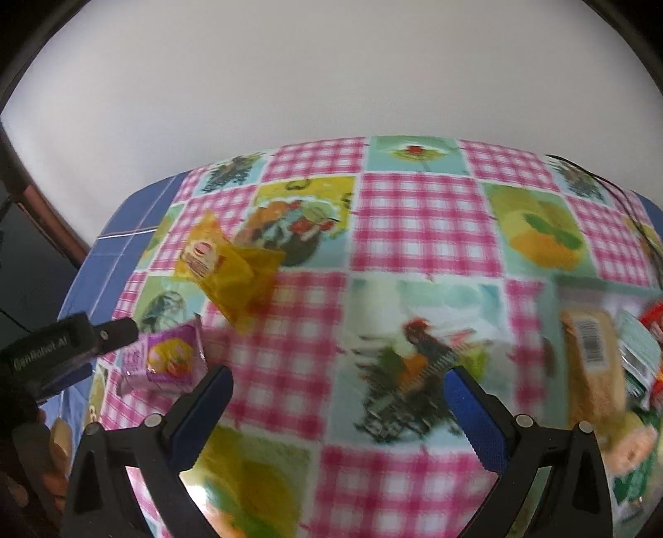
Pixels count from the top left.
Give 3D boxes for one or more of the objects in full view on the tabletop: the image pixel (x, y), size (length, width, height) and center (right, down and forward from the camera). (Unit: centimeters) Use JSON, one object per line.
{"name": "yellow snack bag", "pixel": [238, 280], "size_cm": [8.8, 6.1, 5.1], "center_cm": [-8.6, -0.2, 19.3]}

